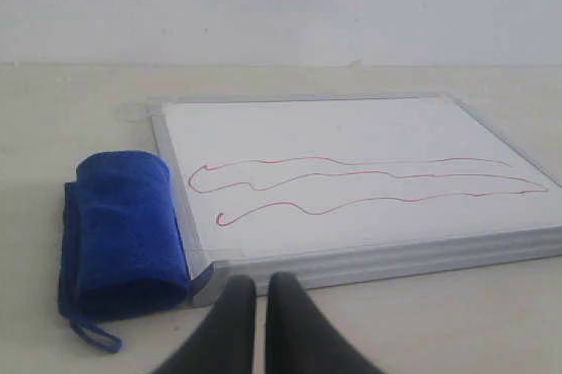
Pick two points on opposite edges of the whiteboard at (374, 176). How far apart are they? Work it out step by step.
Actual size ≈ 38.2 cm
Endpoints: (182, 181), (543, 173)
Size in the image = √((543 − 182)² + (181 − 173)²) = 361 px
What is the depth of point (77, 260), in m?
0.345
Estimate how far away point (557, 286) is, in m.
0.395
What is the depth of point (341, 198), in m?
0.461
